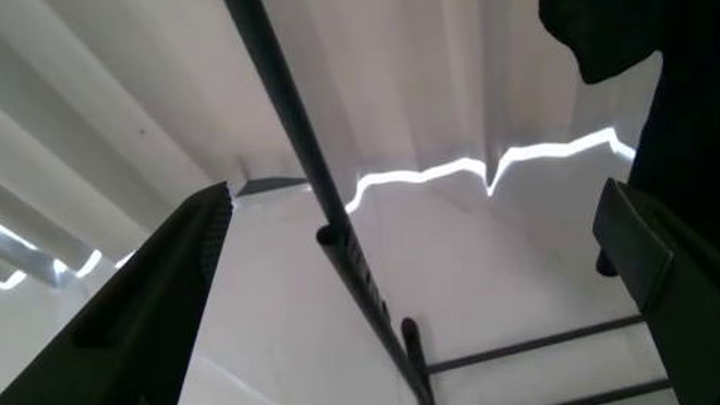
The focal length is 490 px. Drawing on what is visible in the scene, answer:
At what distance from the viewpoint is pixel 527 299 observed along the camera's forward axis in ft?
3.766

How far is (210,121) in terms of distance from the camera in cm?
129.8

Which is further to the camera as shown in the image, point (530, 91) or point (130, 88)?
point (530, 91)

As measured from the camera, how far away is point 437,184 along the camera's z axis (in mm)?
1395

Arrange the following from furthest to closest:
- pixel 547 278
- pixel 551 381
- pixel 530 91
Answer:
pixel 530 91, pixel 547 278, pixel 551 381

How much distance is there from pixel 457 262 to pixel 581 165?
453 mm

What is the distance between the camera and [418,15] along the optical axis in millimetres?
1071

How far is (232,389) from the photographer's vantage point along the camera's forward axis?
3.865ft

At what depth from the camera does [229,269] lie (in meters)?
1.379

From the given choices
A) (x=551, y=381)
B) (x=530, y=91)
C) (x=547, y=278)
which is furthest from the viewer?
(x=530, y=91)

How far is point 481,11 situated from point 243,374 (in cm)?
101.9

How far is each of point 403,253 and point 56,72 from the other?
2.930 ft

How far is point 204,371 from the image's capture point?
48.00 inches

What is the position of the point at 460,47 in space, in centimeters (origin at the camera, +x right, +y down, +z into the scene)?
(23.8, -36.8, 115.1)

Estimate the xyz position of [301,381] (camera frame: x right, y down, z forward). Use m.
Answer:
(-0.137, 0.427, 1.155)

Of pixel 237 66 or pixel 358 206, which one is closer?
pixel 237 66

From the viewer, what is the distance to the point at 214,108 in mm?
1258

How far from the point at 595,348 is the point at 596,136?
62.7 cm

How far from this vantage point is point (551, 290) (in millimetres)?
1147

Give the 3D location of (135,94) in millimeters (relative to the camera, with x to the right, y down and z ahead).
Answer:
(-519, -250, 1147)

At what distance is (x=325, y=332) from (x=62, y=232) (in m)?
0.777

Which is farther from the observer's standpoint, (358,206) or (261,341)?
(358,206)

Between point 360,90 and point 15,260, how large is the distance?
3.484 feet
